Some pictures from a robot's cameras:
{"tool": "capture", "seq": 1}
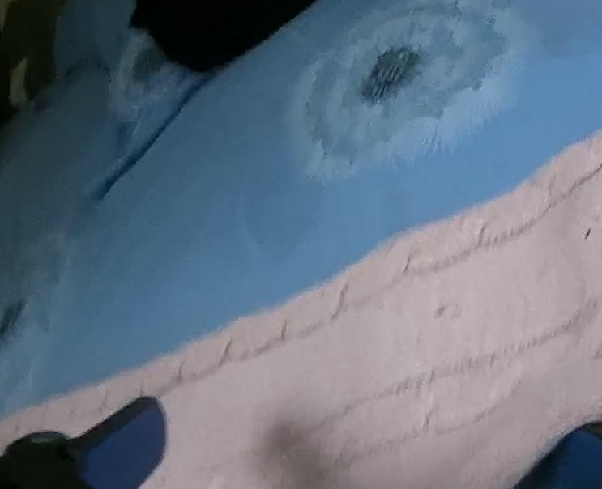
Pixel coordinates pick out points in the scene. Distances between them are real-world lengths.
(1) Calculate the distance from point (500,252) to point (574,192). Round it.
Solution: ~3 centimetres
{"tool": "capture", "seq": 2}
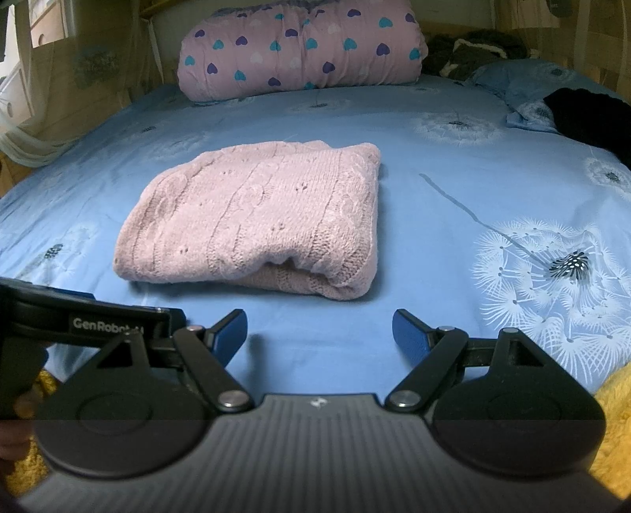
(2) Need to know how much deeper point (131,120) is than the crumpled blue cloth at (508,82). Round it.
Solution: ~40 centimetres
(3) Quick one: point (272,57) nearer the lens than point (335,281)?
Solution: no
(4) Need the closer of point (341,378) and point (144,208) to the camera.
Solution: point (341,378)
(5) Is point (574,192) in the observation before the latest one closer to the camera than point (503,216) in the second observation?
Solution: yes
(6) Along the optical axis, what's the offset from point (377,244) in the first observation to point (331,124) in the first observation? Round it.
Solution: ~7 centimetres
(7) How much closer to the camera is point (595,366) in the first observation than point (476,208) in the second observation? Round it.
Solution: 14 centimetres
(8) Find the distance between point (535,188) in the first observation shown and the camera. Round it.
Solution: ~18 centimetres
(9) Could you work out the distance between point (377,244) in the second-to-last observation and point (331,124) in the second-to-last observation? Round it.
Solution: ~9 centimetres
